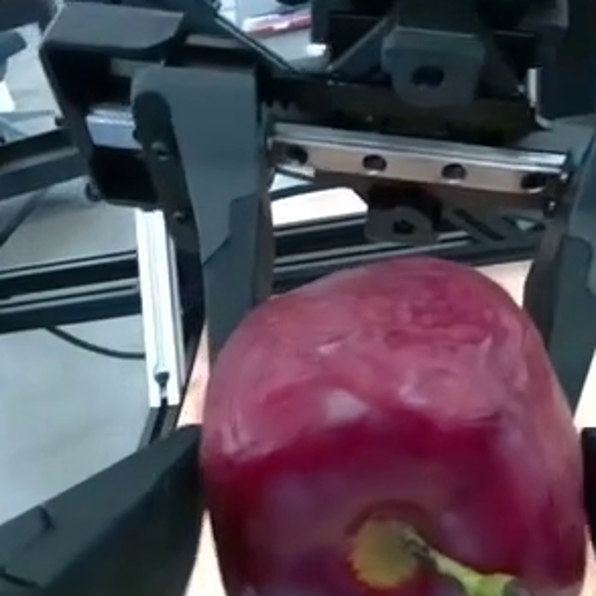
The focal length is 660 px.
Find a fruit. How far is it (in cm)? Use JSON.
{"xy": [389, 491], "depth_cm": 8.4}
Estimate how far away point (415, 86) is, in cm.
15.0
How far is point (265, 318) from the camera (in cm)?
10.5
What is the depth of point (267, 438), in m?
0.087
